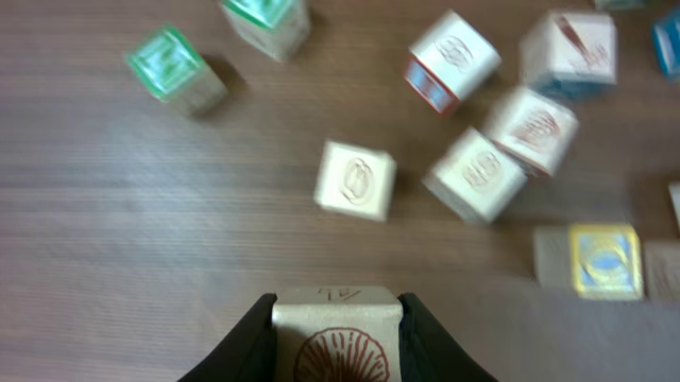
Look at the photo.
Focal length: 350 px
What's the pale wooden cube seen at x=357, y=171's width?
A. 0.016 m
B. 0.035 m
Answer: B. 0.035 m
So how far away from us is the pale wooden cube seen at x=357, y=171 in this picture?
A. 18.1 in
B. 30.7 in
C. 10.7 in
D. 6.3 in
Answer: D. 6.3 in
